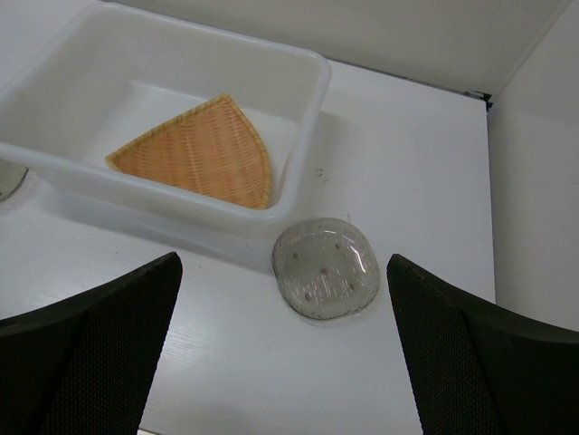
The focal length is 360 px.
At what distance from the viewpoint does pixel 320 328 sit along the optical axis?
46.2 centimetres

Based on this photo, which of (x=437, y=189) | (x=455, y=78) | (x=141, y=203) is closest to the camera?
(x=141, y=203)

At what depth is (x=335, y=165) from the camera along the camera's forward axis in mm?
600

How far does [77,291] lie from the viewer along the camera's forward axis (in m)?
0.451

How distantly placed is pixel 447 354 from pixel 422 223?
1.629ft

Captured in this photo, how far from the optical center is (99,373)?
8.9cm

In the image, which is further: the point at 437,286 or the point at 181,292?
the point at 181,292

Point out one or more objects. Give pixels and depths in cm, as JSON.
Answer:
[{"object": "plastic bin", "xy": [308, 119], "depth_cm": 47.6}]

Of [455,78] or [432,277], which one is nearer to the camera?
[432,277]

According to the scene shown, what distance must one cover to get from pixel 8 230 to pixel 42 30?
1.458ft

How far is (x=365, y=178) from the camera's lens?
23.38 inches

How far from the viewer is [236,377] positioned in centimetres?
42.4

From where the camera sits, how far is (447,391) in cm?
9.0

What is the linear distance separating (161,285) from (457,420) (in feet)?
0.330

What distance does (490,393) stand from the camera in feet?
0.228

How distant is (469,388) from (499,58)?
30.53 inches

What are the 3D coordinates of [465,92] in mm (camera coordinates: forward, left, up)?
(756, -360, 262)

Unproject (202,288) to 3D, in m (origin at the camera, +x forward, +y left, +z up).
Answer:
(0.471, 0.127, -0.098)
